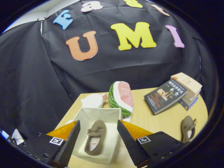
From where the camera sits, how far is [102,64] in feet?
2.313

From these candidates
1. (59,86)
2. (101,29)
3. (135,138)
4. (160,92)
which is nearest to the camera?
(135,138)

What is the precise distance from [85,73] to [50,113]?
0.666 m

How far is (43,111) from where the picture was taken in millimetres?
555

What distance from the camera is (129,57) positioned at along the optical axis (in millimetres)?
653

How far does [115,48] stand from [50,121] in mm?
1118

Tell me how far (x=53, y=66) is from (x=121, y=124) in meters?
0.974

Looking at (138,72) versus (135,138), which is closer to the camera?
(135,138)

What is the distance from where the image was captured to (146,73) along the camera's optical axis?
69.2cm

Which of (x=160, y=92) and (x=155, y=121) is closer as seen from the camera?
(x=155, y=121)

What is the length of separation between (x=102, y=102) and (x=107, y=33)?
666 mm

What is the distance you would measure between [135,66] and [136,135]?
26.57 inches

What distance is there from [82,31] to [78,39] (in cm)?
11.0

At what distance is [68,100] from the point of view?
880 millimetres

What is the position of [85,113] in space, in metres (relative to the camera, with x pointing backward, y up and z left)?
(-0.337, -0.158, 0.120)

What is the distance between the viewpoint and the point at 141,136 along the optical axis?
79mm

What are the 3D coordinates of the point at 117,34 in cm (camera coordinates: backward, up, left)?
(-56.5, 49.4, -7.3)

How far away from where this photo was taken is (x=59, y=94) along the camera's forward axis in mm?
779

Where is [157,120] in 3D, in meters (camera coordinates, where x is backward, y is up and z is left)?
(-0.349, -0.232, -0.275)

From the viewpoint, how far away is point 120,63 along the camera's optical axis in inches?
27.09

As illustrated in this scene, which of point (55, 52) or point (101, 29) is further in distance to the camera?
point (55, 52)

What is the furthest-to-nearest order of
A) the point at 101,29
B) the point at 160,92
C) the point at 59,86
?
the point at 59,86 → the point at 101,29 → the point at 160,92

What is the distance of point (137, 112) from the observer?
46.2 centimetres
